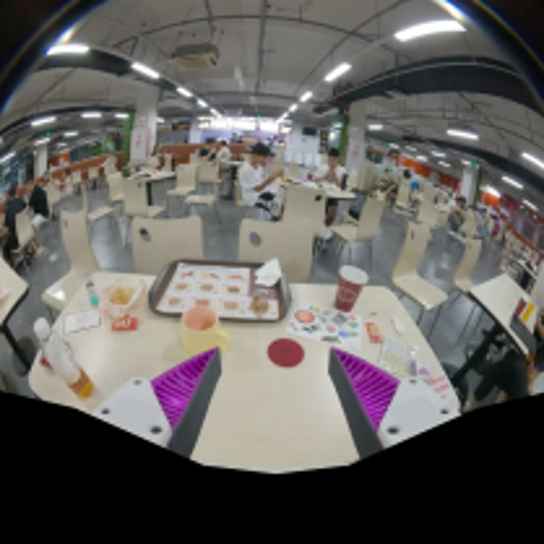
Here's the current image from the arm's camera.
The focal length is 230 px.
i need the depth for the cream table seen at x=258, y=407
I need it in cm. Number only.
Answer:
39.8
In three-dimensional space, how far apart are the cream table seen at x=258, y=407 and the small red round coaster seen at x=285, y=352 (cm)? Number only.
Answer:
16.2
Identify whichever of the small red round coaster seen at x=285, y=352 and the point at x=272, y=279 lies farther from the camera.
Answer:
point at x=272, y=279
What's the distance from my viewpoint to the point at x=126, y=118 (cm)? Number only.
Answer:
514.0
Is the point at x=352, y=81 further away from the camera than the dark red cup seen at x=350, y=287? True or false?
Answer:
True.
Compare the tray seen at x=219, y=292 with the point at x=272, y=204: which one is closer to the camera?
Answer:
tray seen at x=219, y=292
